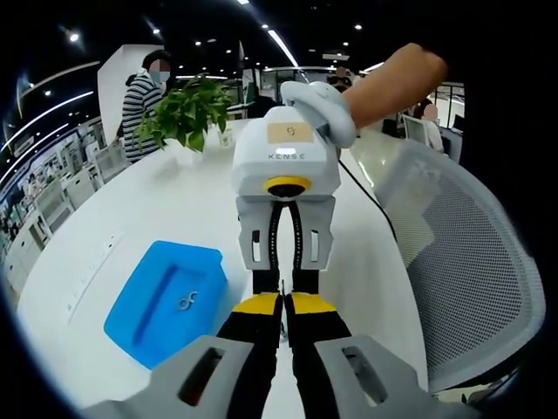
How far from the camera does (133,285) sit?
0.170m

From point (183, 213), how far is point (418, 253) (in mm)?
499

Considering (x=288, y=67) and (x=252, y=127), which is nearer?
(x=252, y=127)

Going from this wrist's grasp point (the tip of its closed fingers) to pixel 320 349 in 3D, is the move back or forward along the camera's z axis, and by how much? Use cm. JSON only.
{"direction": "back", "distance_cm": 6.5}

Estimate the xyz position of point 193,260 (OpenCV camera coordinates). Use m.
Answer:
(-0.125, 0.070, 0.231)

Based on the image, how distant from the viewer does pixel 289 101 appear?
4.23 inches

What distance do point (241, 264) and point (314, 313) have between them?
7.91 inches

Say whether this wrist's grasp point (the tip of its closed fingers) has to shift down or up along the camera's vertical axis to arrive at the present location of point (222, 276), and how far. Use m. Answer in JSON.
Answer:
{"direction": "down", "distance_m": 0.027}

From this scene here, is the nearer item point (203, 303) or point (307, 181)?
point (307, 181)

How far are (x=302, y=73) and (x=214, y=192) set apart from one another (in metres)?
6.078

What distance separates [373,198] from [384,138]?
4900 mm

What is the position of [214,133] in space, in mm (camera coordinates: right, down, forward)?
(-473, -525, 1127)

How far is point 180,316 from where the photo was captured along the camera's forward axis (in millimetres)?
183

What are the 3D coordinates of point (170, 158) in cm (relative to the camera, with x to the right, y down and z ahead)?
(-56.5, -26.1, 77.4)

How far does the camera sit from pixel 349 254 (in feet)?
0.874

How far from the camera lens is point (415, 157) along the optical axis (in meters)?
0.306

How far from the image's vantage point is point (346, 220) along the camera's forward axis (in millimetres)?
332

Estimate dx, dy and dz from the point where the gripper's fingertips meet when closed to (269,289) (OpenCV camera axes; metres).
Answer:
(-0.015, 0.009, 0.031)

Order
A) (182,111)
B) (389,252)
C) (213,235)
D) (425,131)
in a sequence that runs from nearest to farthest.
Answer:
(389,252) < (213,235) < (182,111) < (425,131)

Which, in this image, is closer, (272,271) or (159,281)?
(272,271)

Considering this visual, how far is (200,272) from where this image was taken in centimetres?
24.1

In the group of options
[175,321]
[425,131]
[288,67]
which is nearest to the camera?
[175,321]

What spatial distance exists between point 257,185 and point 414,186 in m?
0.352

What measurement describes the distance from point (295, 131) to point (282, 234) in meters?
0.234

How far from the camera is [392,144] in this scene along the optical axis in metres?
3.664

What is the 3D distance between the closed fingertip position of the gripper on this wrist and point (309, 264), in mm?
40

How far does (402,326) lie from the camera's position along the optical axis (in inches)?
6.18
